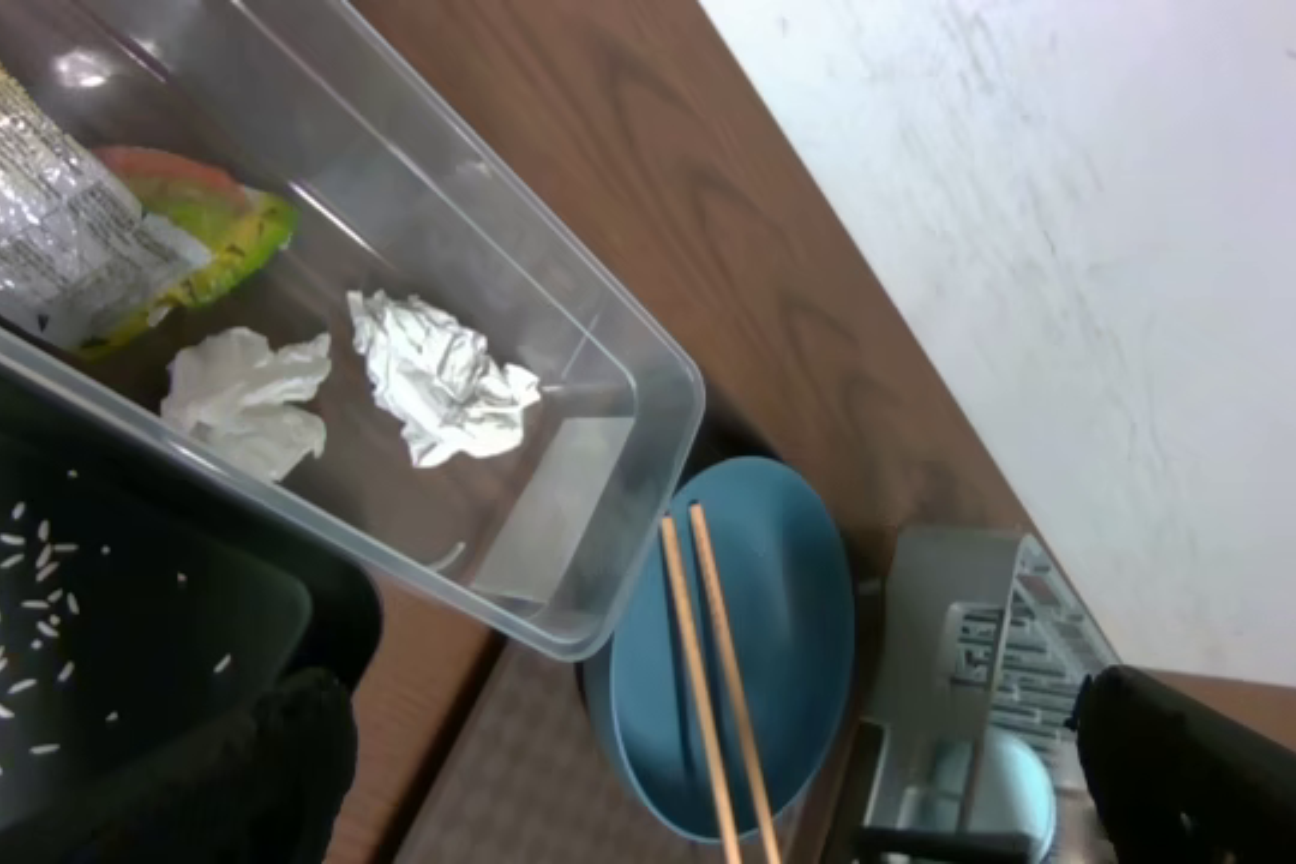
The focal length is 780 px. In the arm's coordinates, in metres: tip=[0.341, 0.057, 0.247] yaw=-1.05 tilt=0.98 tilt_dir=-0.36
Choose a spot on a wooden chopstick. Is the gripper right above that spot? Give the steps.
Wooden chopstick: pixel (697, 512)
Where the gripper would land: (140, 576)
Gap right in the image ≈ 0.259 m
Gap up in the image ≈ 0.023 m
Image right, in the arm's axes = (cos(yaw), sin(yaw)) = (cos(-1.05), sin(-1.05)) = (0.498, -0.867)
Image up, in the arm's axes = (-sin(yaw), cos(yaw)) = (0.867, 0.498)
Move = gap right * image right + gap up * image up = 0.259 * (0.498, -0.867) + 0.023 * (0.867, 0.498) = (0.149, -0.213) m
New position = tip + move = (0.341, 0.057) + (0.149, -0.213) = (0.490, -0.156) m
Distance to move = sqrt(0.149^2 + (-0.213)^2) = 0.260 m
Lined up (within 0.02 m)? 0.260 >= 0.02, so no
